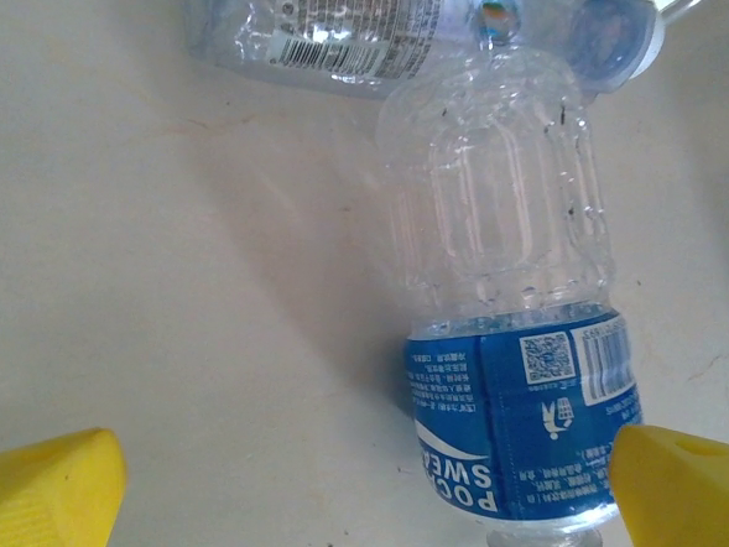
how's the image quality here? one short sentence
The image is a bit soft and grainy, with dim, uneven light.
What is the depth value of the point at [103, 235] (centimeters)? Round it. Just the number.
13
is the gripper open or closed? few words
open, fingers wide apart
As seen in the photo, which lies farther from the camera: the point at [258, 246] or the blue label at [516, 384]?
point at [258, 246]
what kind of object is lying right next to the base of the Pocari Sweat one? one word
bottle
The blue label at [516, 384] to the point at [567, 467], how far (centimeters)? Round it. Just the number.
2
